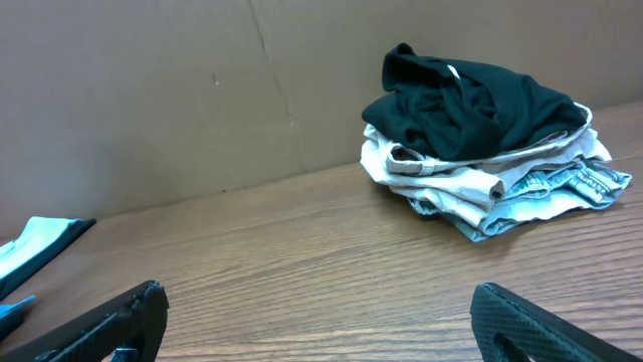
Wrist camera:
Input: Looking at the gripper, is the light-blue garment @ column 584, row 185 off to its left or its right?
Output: right
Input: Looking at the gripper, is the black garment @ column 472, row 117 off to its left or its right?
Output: right
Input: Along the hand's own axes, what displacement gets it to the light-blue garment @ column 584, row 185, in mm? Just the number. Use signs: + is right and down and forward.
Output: 282, 77, 241
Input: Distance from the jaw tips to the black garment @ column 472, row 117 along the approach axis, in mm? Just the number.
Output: 267
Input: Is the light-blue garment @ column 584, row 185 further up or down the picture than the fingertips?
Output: Up
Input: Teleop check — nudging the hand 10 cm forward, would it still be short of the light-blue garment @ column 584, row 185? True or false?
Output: True
